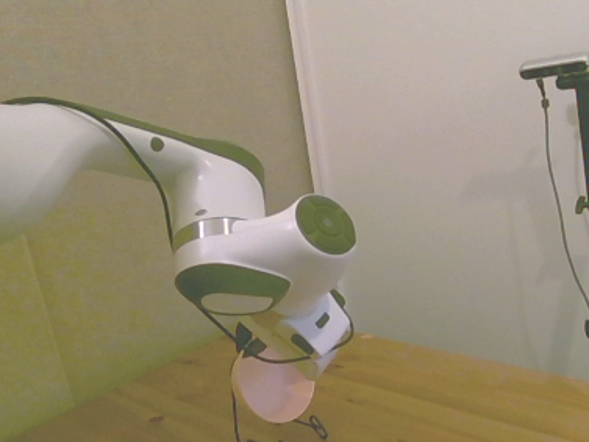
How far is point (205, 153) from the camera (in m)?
0.62
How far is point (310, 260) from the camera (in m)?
0.58
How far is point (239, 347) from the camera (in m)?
0.84
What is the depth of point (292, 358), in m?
0.76
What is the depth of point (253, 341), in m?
0.81
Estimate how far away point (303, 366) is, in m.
0.76
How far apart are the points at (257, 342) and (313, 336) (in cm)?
14.1
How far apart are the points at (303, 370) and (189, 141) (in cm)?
32.0
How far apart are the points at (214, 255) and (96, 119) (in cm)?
15.6
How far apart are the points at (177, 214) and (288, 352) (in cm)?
24.1
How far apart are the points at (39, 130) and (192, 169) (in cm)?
16.5
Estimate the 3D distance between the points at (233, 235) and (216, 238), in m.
0.02
